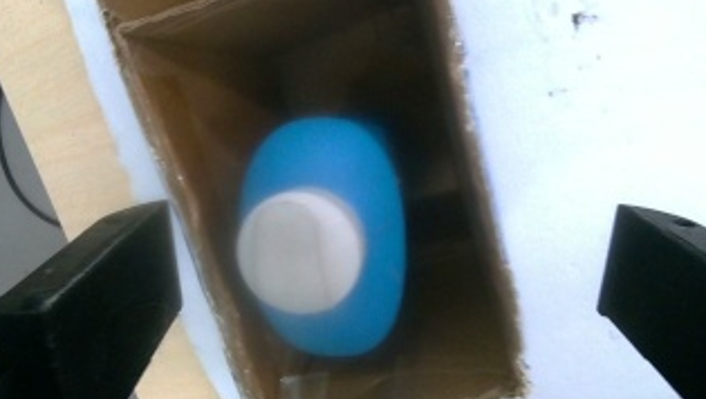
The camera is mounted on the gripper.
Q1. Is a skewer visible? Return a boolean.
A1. false

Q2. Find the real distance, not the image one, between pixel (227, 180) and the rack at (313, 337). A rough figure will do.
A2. I can't tell, because I don't see any rack.

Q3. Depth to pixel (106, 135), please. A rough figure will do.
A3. roughly 0.35 meters

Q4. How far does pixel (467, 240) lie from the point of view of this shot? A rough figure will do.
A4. roughly 0.30 meters

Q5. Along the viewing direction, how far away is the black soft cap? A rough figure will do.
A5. I can't find the black soft cap in this picture.

